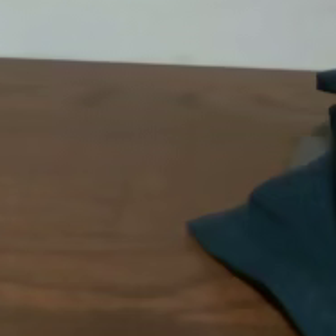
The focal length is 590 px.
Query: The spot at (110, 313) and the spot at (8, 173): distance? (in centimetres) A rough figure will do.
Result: 15 centimeters
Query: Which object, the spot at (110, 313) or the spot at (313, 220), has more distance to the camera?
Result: The spot at (313, 220)
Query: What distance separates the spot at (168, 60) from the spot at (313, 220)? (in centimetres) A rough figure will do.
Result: 28 centimeters
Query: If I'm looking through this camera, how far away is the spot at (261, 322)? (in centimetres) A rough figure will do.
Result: 33 centimeters
